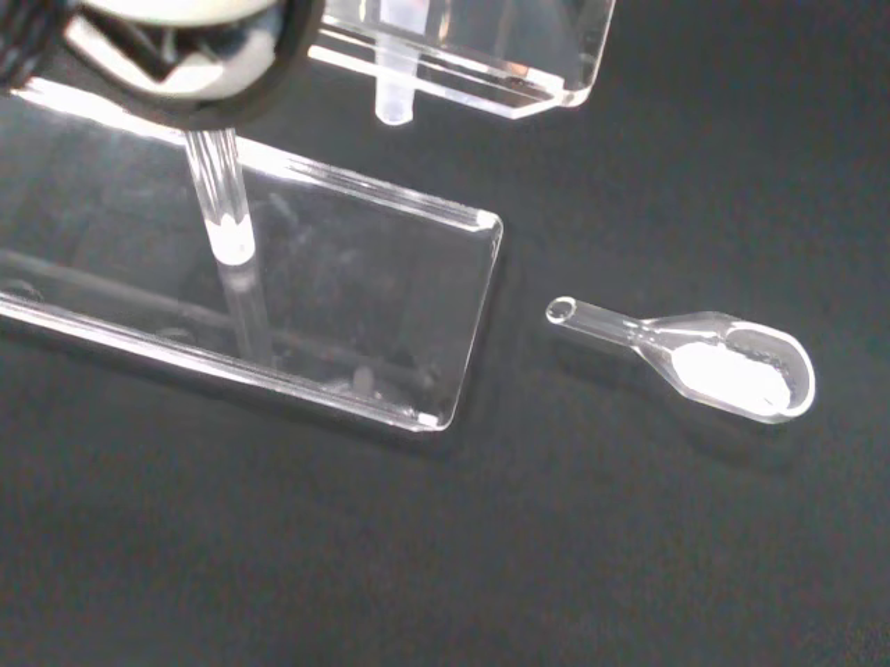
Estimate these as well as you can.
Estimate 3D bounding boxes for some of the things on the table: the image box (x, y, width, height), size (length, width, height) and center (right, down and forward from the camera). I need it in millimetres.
clear glass scoop: [547, 297, 269, 127]; [104, 33, 17]; [92, 7, 333] mm

